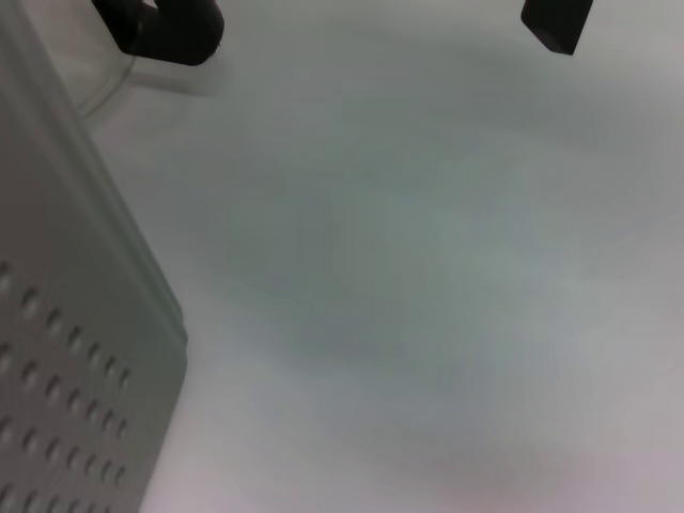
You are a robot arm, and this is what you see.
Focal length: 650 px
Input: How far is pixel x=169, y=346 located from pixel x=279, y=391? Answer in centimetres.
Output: It's about 4.2 cm.
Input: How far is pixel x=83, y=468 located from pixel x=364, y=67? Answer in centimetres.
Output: It's about 18.6 cm.
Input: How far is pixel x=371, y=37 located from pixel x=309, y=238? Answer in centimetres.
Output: It's about 9.6 cm.
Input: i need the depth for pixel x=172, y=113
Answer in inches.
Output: About 10.2 in from the camera.
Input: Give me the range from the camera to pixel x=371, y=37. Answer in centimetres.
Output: Somewhere near 27.2 cm.
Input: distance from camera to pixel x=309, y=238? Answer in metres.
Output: Somewhere near 0.234 m.
